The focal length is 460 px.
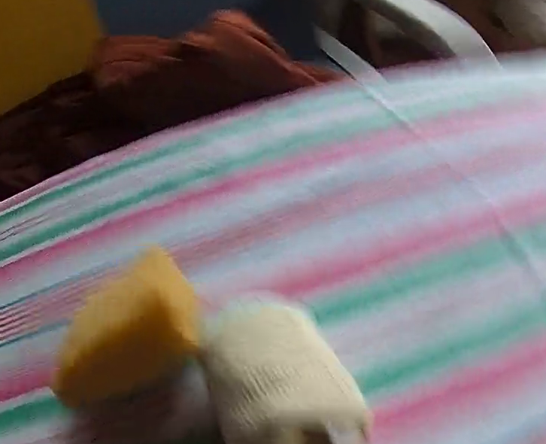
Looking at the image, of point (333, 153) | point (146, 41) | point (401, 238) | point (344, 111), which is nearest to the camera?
point (401, 238)

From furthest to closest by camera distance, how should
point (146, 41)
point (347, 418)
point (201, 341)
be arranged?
point (146, 41)
point (201, 341)
point (347, 418)

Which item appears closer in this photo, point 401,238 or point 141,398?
point 141,398

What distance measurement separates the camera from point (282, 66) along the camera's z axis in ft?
1.280

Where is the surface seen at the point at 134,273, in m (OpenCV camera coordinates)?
(-0.060, 0.021, 0.193)

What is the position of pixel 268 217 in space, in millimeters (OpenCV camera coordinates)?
(-2, -3, 282)

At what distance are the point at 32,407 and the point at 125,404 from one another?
0.188ft

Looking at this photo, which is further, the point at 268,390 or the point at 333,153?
the point at 333,153

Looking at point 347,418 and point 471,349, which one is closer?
point 347,418

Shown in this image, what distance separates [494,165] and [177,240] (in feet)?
0.724

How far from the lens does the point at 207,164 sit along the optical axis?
1.080ft

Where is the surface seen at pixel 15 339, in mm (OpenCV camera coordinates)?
(-156, 65, 242)

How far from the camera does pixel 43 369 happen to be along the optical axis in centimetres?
22.5

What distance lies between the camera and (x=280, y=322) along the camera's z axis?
18.7cm

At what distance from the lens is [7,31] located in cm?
68.1

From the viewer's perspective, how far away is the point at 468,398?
0.615 ft

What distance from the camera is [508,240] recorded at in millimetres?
250

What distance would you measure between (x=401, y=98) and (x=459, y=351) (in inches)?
8.96

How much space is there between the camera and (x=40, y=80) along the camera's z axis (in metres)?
0.748

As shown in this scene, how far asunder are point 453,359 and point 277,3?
2.502ft

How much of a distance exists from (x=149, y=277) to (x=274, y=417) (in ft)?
0.252

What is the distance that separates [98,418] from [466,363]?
183 mm

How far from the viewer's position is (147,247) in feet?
0.914
